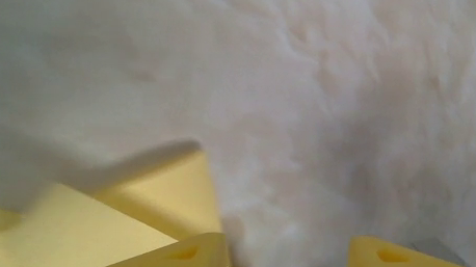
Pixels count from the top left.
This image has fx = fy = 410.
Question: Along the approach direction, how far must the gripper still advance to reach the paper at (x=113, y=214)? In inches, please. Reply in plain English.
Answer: Counting only the direction the gripper points, the paper at (x=113, y=214) is ahead of the jaw tips by 1.5 inches.

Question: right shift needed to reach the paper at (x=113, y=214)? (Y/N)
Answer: N

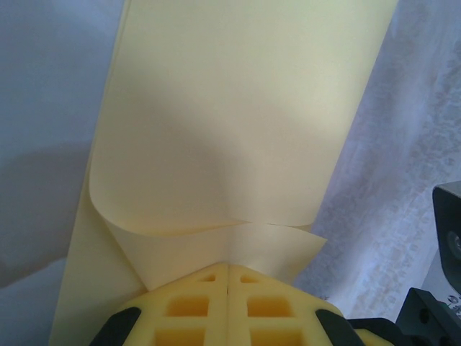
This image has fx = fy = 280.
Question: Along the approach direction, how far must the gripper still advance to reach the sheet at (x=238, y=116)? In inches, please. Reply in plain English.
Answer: Counting only the direction the gripper points, the sheet at (x=238, y=116) is ahead of the jaw tips by 0.3 inches.

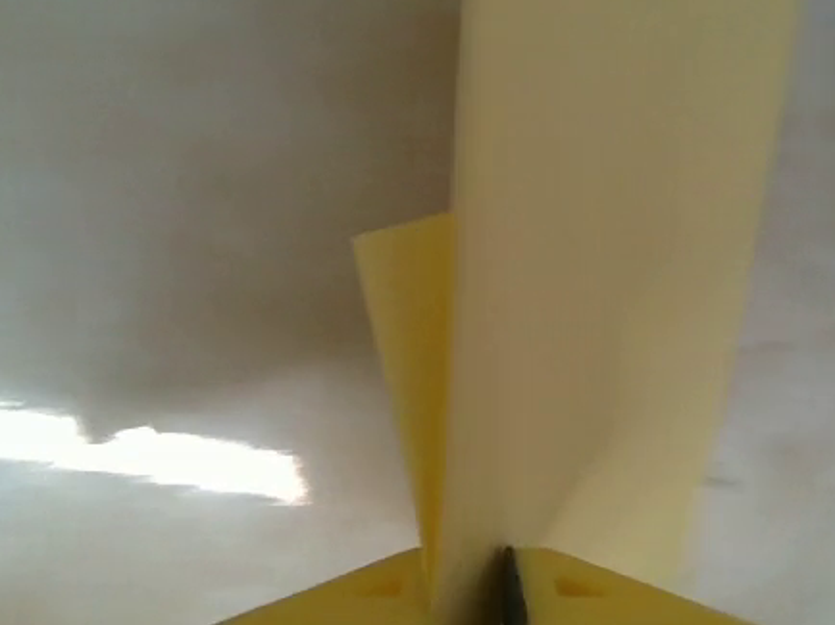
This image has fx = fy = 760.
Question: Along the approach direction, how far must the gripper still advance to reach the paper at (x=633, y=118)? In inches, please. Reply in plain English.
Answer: Counting only the direction the gripper points, the paper at (x=633, y=118) is ahead of the jaw tips by 2.2 inches.

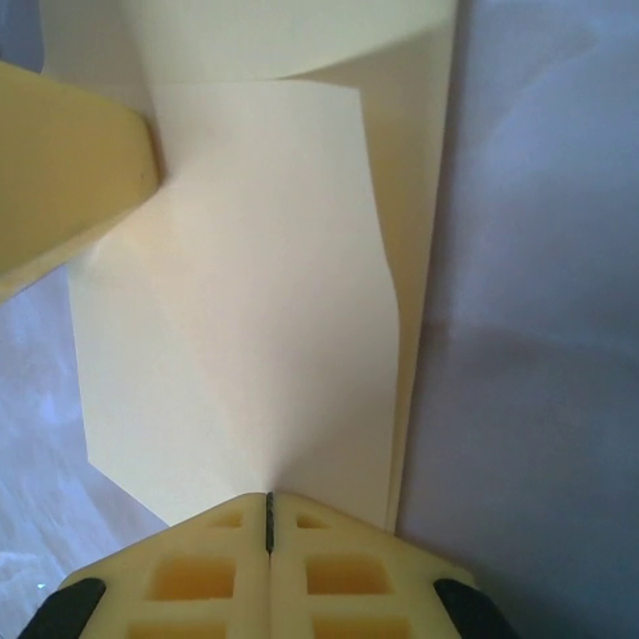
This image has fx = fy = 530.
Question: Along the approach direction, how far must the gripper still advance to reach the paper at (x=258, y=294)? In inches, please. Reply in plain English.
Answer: Counting only the direction the gripper points, the paper at (x=258, y=294) is ahead of the jaw tips by 0.4 inches.

